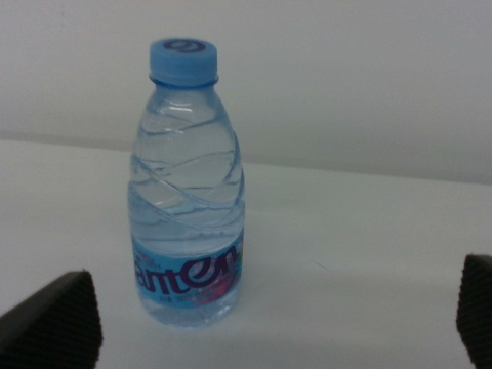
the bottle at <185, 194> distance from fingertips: 0.110 m.
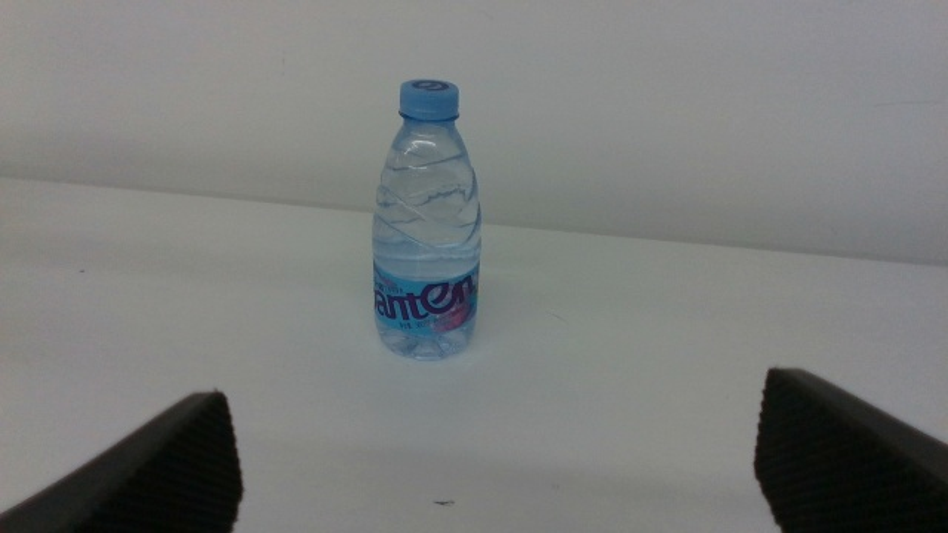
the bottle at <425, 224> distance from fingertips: 0.247 m.
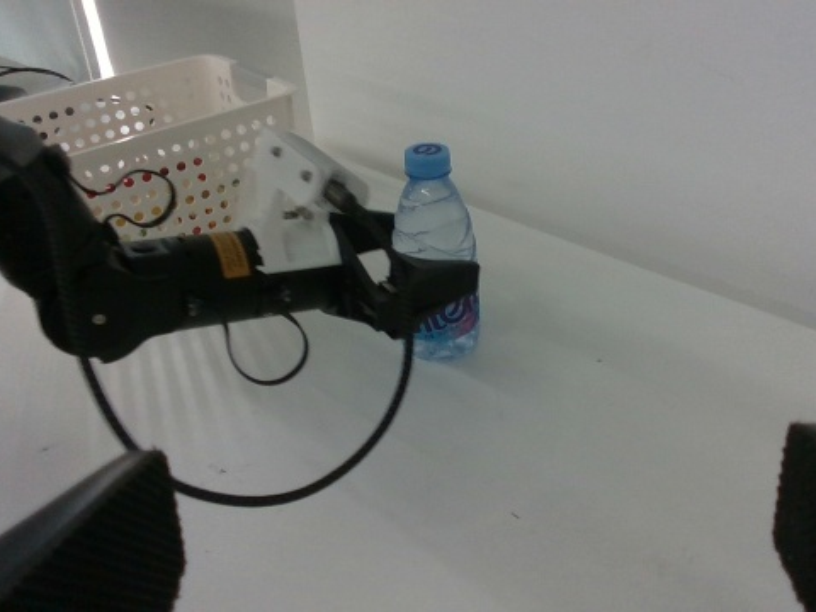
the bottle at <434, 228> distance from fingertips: 0.425 m.
